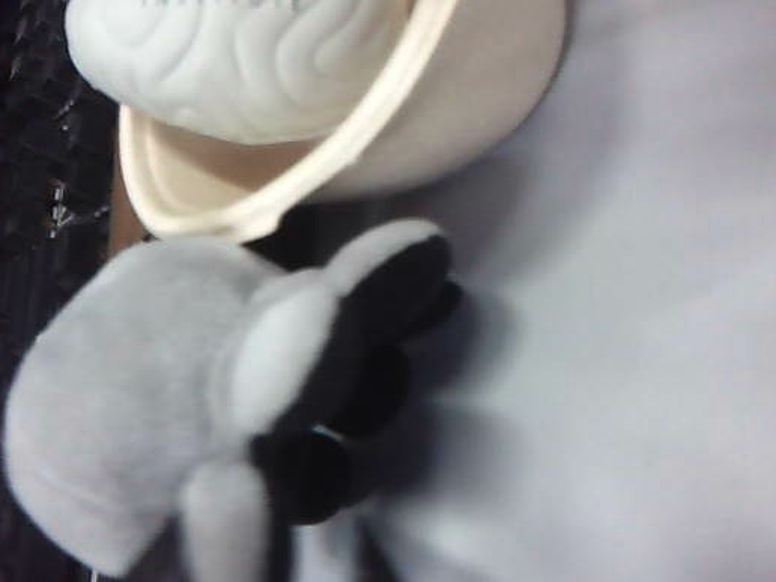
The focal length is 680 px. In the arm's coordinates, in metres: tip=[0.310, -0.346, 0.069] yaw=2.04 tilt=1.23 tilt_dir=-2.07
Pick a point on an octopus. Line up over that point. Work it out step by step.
Octopus: at (145, 402)
Going straight down, the gripper lands at: (269, 524)
Offset right in the picture ≈ -0.011 m
Offset up in the picture ≈ 0.016 m
Picture right, in the arm's axes = (cos(yaw), sin(yaw)) = (cos(2.04), sin(2.04)) = (-0.452, 0.892)
Picture up, in the arm's axes = (-sin(yaw), cos(yaw)) = (-0.892, -0.452)
Move = offset right × picture right + offset up × picture up = -0.011 × (-0.452, 0.892) + 0.016 × (-0.892, -0.452) = (-0.009, -0.017) m
Goal = tip + move = (0.310, -0.346) + (-0.009, -0.017) = (0.301, -0.363) m
Distance to move = √((-0.009)² + (-0.017)²) = 0.019 m
Lined up before the move (within 0.02 m)? 0.019 < 0.02, so yes
